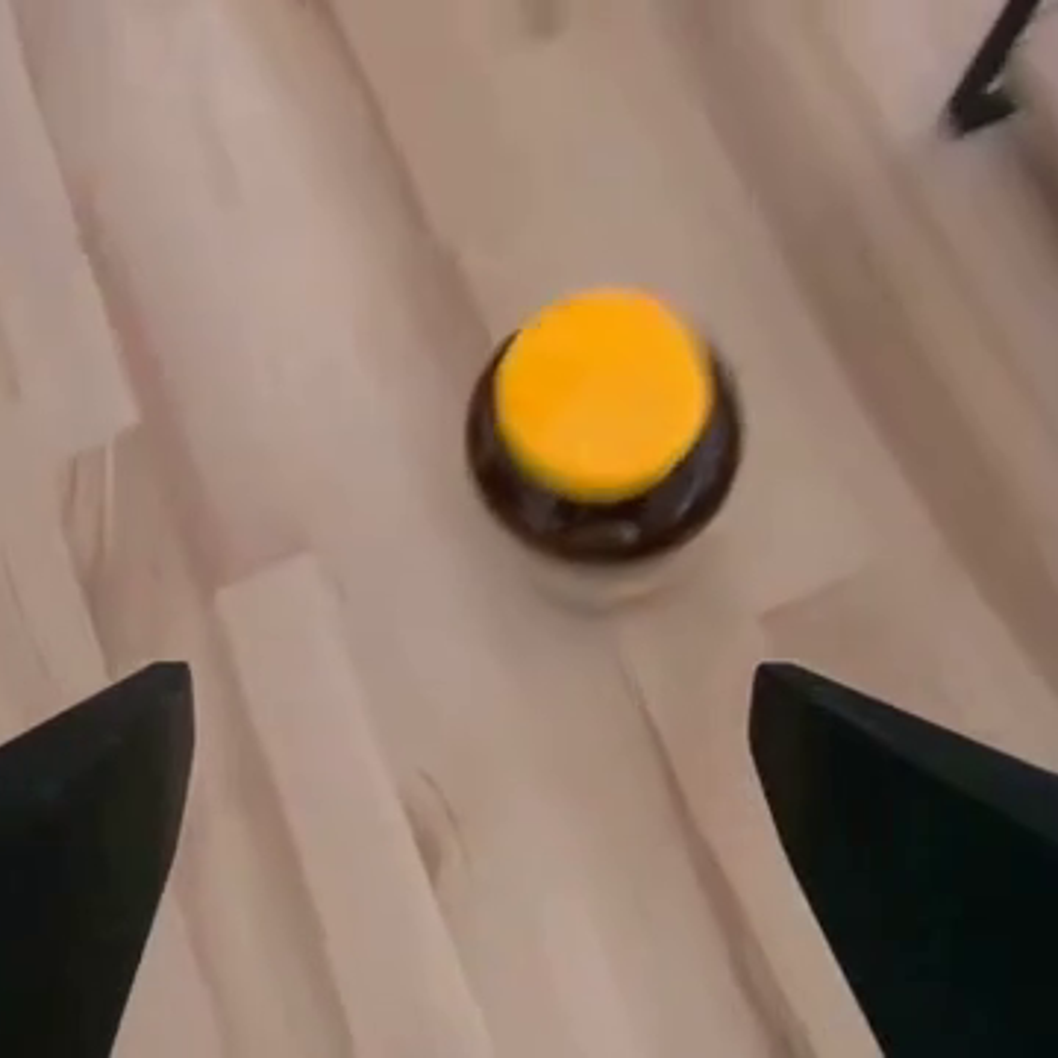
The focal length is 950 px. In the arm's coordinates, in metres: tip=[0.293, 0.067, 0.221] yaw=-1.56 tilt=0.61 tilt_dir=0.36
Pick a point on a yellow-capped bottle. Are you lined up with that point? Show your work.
Yellow-capped bottle: at (606, 398)
Going straight down, the gripper lands at: (580, 725)
Gap right in the image ≈ 0.016 m
Gap up in the image ≈ 0.070 m
Image right, in the arm's axes = (cos(yaw), sin(yaw)) = (cos(-1.56), sin(-1.56)) = (0.011, -1.000)
Image up, in the arm's axes = (-sin(yaw), cos(yaw)) = (1.000, 0.011)
Move = gap right · image right + gap up · image up = 0.016 · (0.011, -1.000) + 0.070 · (1.000, 0.011) = (0.070, -0.015) m
Goal = tip + move = (0.293, 0.067) + (0.070, -0.015) = (0.363, 0.052) m
Length of the move = √(0.070² + (-0.015)²) = 0.072 m
Lined up (within 0.02 m)? 0.072 ≥ 0.02, so no
